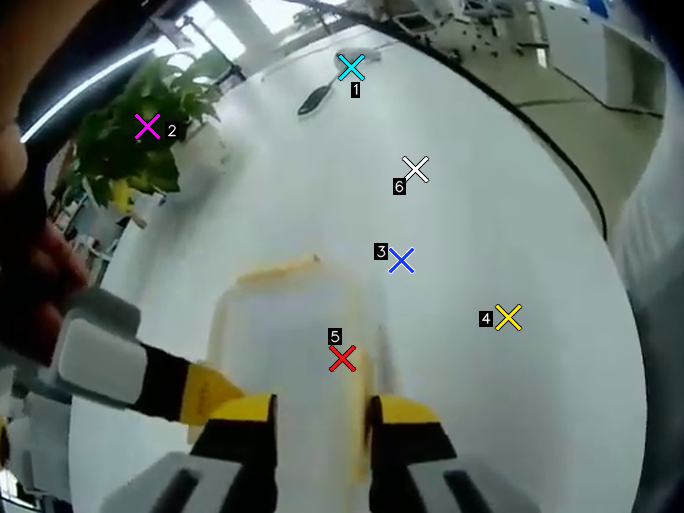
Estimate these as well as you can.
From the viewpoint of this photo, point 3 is 0.218 meters away.
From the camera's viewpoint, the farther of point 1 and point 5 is point 1.
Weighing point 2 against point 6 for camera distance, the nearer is point 6.
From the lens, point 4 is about 0.156 meters away.
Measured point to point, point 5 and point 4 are 0.128 meters apart.
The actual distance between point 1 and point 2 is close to 0.508 meters.
